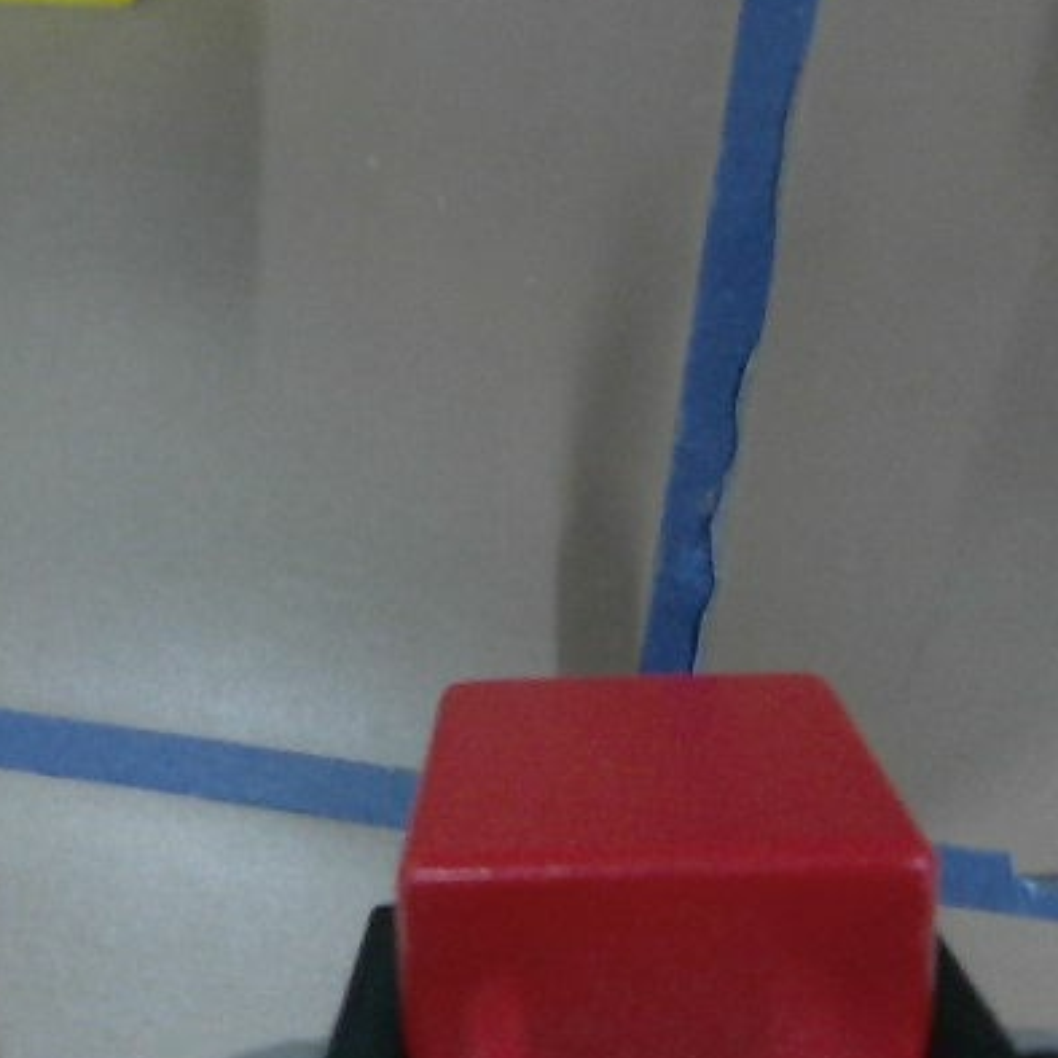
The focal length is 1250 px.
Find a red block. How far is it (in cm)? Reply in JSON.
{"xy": [667, 879], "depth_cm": 12.5}
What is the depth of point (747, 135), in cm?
16.8
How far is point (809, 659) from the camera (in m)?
0.18
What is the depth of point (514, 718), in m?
0.16
